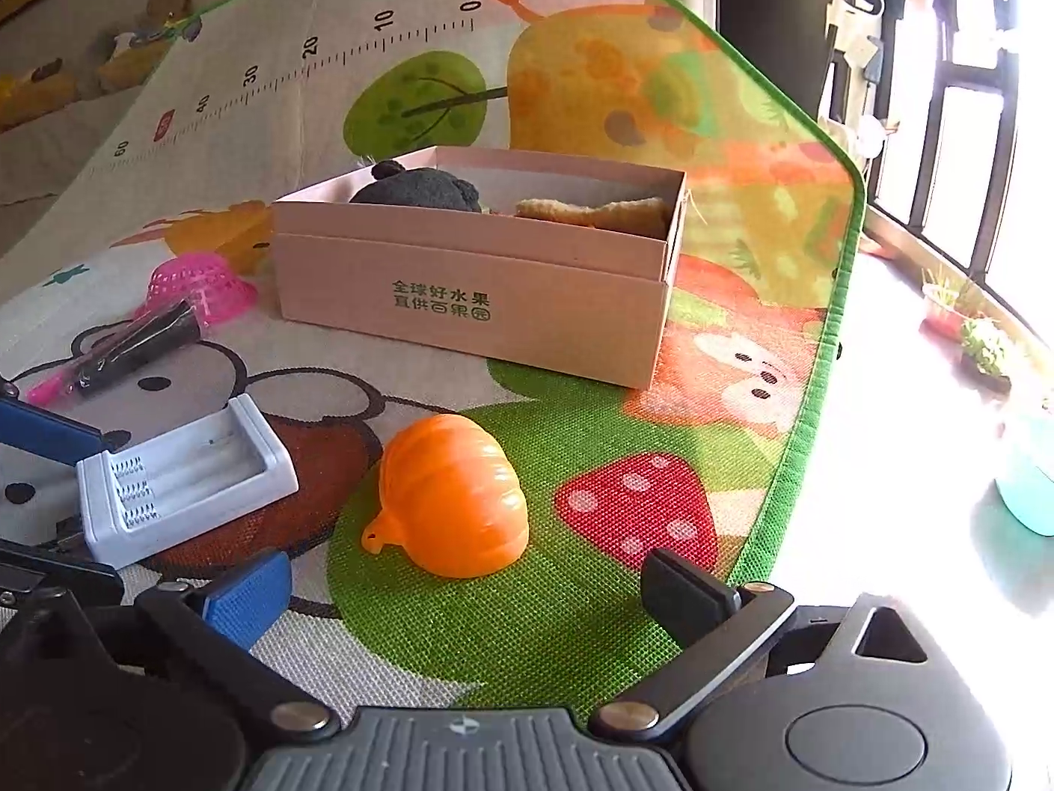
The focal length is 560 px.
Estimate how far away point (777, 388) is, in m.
0.240
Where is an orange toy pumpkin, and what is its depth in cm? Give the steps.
Pixel: (453, 504)
Endpoints: (436, 574), (474, 423)
Apparent size = sqrt((474 - 436)**2 + (574 - 423)**2) = 156 px
Real size ~ 4.5 cm
Distance from the camera = focal length * real size / apparent size = 560 * 4.5 / 156 = 16.2 cm
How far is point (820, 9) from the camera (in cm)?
68.0
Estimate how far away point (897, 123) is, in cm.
211.7
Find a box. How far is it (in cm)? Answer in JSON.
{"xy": [532, 292], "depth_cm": 22.8}
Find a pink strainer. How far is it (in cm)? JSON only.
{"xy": [200, 278], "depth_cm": 30.1}
